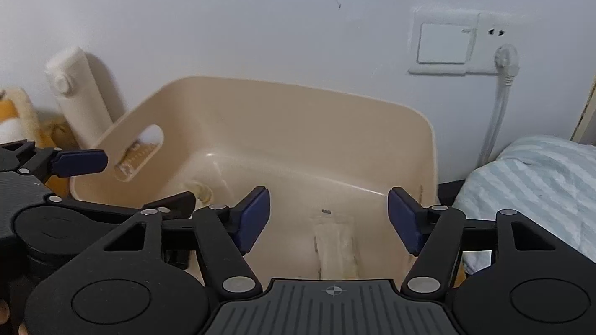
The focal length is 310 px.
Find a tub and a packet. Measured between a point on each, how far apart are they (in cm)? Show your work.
Tub: at (319, 121), depth: about 32.4 cm
Packet: at (338, 246), depth: about 28.0 cm
Difference in the image plane: about 12.0 cm
Depth difference = 32.4 - 28.0 = 4.4 cm
Straight-line distance = sqrt(difference in the image plane^2 + depth difference^2) = sqrt(12.0^2 + 4.4^2) = 12.8 cm
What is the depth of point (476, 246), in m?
0.088
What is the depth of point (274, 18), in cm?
34.2
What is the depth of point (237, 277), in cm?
6.0
